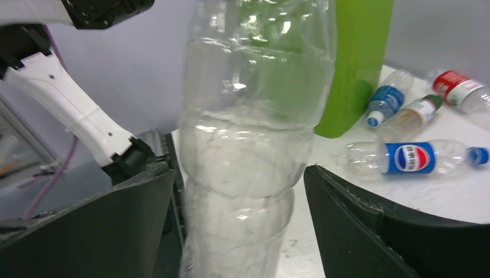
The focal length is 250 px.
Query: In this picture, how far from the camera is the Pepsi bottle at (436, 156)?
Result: 16.8 inches.
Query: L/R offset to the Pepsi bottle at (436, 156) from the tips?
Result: Right by 13.3 inches.
